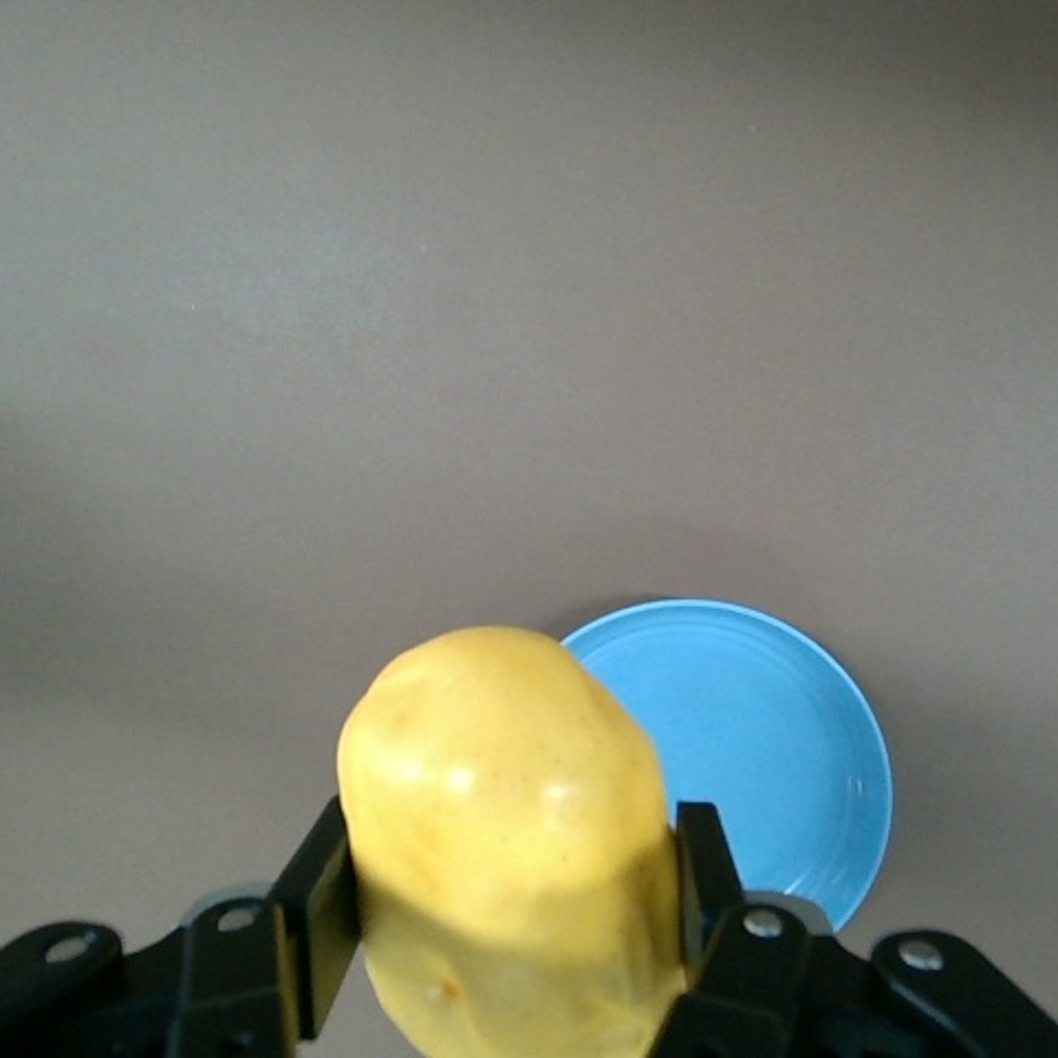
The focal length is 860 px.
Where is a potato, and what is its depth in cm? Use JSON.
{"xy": [503, 799], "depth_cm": 12.3}
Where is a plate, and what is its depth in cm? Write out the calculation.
Pixel: (763, 728)
Opposite edges: (669, 599), (861, 900)
Size in pixels = √((861 - 669)² + (900 - 599)²) = 357 px
Actual size ≈ 17.5 cm
Distance from the camera = focal length × actual size / size in pixels = 860 × 17.5 / 357 = 42.2 cm
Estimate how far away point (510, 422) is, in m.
0.427
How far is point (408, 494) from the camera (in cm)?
43.2
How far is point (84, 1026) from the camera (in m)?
0.101
